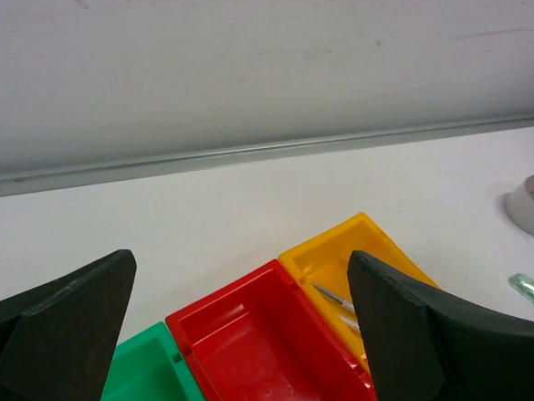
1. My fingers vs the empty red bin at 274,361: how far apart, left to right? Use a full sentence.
The side-to-side move that centers the gripper on the empty red bin at 274,361 is 1.1 inches to the right.
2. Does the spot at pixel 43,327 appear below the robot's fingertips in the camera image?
Yes.
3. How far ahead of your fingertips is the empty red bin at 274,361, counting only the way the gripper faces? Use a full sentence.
Looking down the gripper's axis, the fingertips are behind the empty red bin at 274,361 by 1.3 inches.
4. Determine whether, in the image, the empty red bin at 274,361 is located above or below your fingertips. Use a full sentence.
In the image, the empty red bin at 274,361 is below the fingertips.
